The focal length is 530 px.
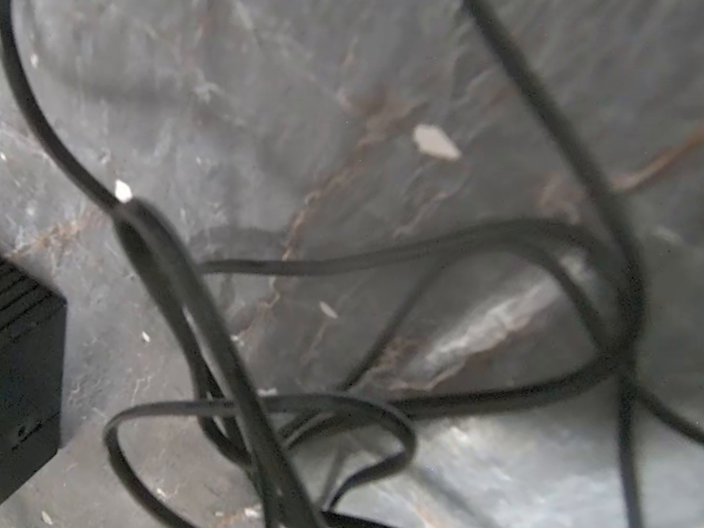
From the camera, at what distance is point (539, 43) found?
68mm

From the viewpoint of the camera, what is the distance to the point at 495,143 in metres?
0.074

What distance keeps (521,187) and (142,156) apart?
63 mm

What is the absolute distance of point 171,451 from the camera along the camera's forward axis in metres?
0.130

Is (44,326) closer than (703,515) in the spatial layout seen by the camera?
No

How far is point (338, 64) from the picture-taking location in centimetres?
7.6

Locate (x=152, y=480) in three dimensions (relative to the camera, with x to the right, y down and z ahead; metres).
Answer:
(-0.057, 0.058, 0.140)

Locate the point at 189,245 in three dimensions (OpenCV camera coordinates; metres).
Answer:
(-0.032, -0.003, 0.099)

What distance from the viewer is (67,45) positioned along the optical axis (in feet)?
0.292

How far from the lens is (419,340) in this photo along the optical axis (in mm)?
90

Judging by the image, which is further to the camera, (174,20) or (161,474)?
(161,474)

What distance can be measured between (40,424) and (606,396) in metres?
0.136

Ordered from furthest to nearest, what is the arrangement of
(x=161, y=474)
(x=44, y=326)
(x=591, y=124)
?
(x=161, y=474), (x=44, y=326), (x=591, y=124)

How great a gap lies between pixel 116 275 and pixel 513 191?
0.262 feet

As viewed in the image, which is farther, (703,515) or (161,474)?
(161,474)

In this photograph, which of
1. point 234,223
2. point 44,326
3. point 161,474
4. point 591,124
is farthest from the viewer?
point 161,474

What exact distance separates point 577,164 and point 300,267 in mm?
42

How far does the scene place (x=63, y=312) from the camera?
0.120 meters

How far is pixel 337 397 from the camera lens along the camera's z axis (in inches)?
4.00

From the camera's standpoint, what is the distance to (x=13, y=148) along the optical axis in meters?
0.104

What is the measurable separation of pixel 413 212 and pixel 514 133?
0.053ft

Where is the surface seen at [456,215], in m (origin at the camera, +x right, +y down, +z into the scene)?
(0.013, -0.006, 0.079)
